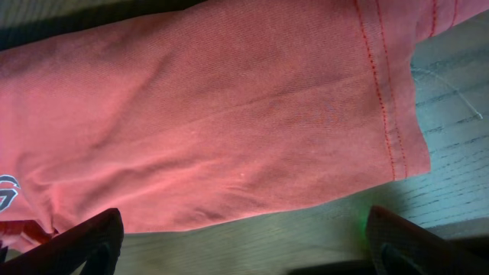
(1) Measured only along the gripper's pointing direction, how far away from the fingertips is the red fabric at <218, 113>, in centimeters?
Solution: 6.1
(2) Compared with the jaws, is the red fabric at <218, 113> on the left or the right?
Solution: left
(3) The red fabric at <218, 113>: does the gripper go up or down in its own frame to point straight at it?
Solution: up
